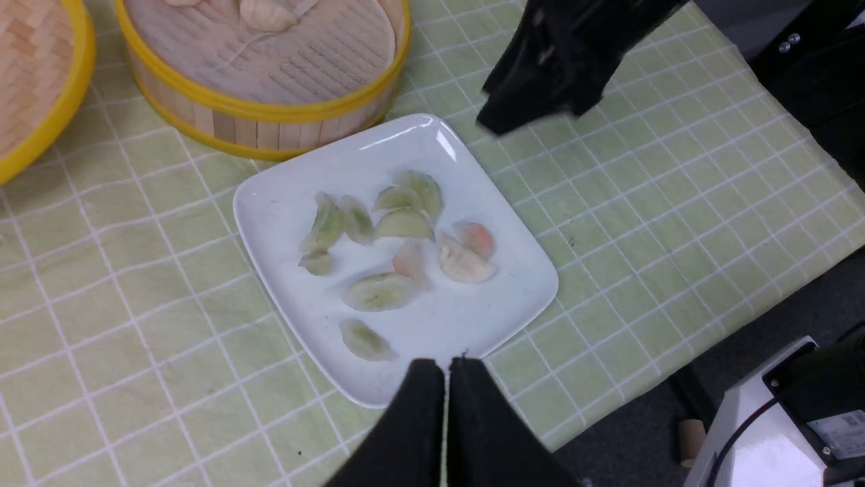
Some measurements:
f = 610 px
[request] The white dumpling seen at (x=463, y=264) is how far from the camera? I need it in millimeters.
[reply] 540mm.
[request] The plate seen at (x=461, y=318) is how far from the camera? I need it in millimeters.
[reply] 535mm.
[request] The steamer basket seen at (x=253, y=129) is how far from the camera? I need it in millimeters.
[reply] 520mm.
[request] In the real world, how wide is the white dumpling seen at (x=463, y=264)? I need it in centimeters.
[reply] 3.1cm.
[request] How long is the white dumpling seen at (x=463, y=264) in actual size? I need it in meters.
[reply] 0.050m.
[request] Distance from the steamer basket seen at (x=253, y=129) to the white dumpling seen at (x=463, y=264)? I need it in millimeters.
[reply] 215mm.
